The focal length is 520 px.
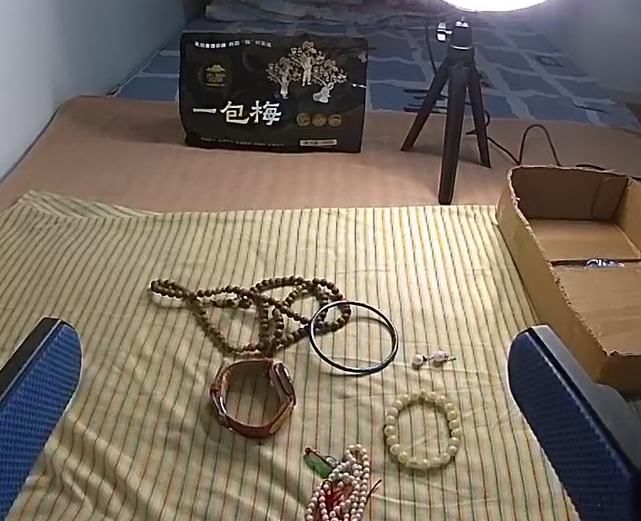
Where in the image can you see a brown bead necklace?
[250,309]

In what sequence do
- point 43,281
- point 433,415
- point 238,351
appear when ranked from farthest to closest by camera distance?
point 43,281, point 238,351, point 433,415

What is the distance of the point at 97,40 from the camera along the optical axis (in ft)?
2.51

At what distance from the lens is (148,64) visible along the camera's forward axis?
0.96 metres

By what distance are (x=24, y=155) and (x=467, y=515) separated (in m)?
0.65

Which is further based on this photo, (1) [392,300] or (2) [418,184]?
(2) [418,184]

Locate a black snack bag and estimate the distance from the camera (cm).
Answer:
(276, 90), 61.0 cm

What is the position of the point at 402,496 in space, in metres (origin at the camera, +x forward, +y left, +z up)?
(0.306, -0.053, -0.152)

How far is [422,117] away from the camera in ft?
2.08

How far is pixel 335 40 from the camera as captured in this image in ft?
1.90

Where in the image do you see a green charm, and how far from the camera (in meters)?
(319,462), 0.326 meters

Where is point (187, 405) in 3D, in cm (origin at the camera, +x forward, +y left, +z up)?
(35.0, 9.2, -10.5)

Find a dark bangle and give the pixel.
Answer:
(356,337)

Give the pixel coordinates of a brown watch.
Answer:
(253,396)

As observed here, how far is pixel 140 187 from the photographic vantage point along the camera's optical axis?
0.56 m

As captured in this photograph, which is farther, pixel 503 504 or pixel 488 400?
pixel 488 400

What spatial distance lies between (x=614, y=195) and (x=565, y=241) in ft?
0.31

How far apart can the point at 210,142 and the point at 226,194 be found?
0.393 feet

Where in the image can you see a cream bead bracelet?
(422, 431)

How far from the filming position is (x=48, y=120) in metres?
0.66

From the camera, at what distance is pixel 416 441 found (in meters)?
0.34

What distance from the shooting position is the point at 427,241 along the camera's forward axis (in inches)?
20.16

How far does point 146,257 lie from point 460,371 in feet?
0.97
